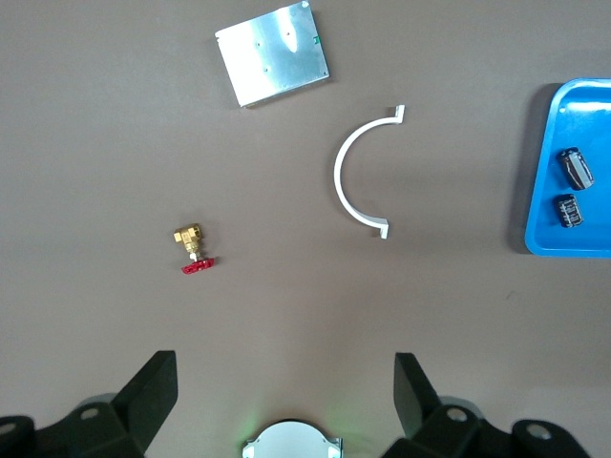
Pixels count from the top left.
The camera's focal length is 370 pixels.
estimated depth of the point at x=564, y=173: 0.573 meters.
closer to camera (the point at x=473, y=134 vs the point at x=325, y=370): The point at x=473, y=134.
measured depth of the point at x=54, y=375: 0.673 meters.
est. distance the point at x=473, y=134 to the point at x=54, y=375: 0.834 meters.
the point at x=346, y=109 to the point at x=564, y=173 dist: 0.357 meters.
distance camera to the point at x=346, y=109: 0.551 meters.
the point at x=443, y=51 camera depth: 0.529 meters.
